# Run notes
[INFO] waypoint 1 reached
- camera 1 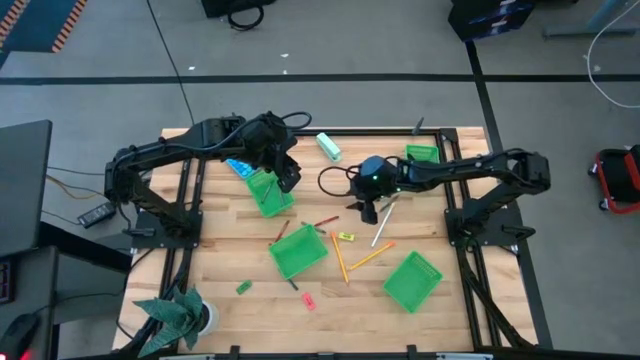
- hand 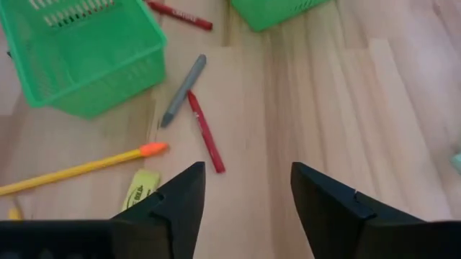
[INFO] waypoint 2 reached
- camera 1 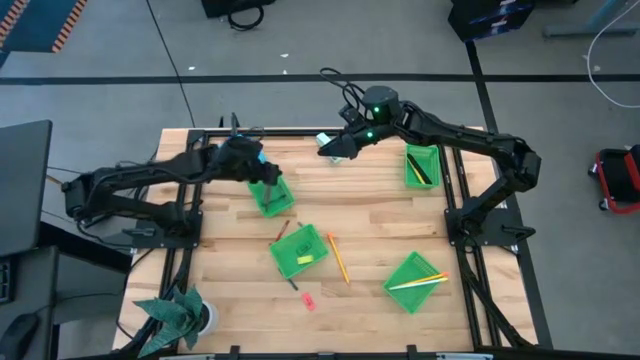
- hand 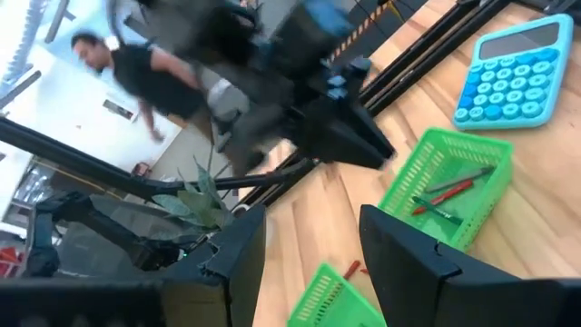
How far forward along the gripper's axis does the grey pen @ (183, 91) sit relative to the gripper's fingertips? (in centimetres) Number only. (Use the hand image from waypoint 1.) 13.4
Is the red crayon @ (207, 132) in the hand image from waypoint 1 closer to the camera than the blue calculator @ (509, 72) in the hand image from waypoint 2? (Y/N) Y
